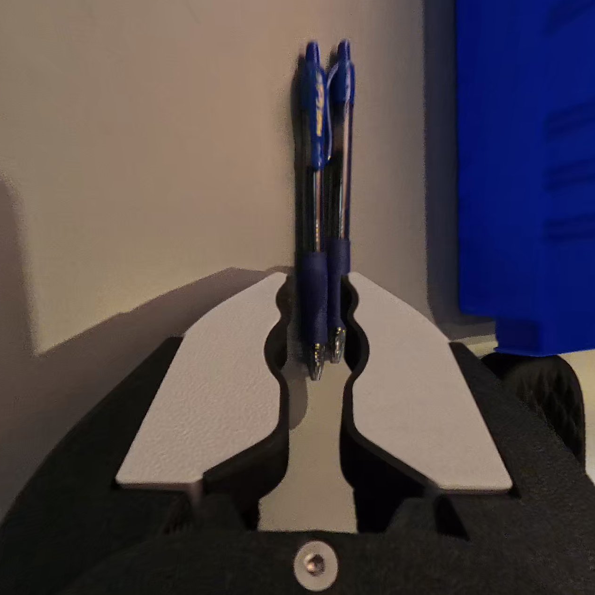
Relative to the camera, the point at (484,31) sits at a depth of 0.193 m.
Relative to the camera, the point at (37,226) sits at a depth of 0.120 m.
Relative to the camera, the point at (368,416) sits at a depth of 0.074 m.
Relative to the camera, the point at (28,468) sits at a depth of 0.118 m.
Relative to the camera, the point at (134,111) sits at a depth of 0.133 m.
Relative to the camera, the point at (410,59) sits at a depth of 0.197 m.
